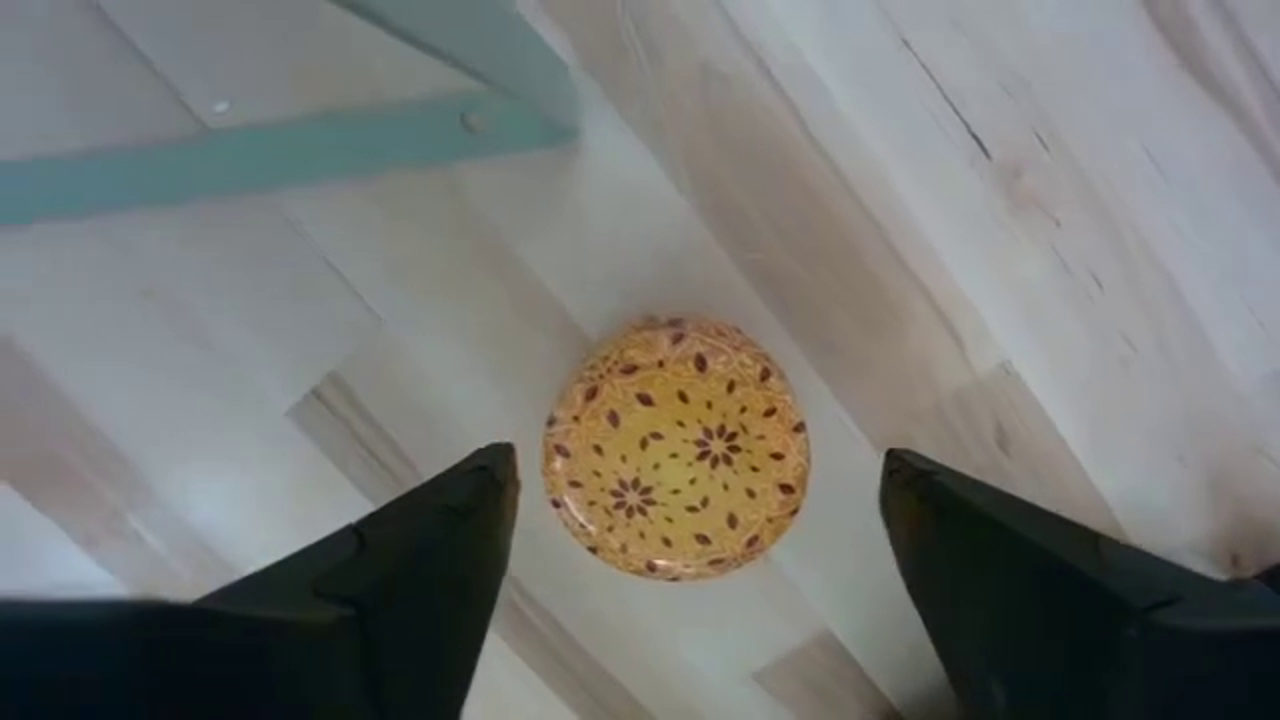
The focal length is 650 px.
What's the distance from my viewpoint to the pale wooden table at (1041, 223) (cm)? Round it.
17
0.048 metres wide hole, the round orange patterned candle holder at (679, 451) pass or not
no
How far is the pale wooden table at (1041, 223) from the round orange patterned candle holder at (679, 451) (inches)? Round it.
5
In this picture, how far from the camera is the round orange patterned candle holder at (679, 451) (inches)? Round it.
6
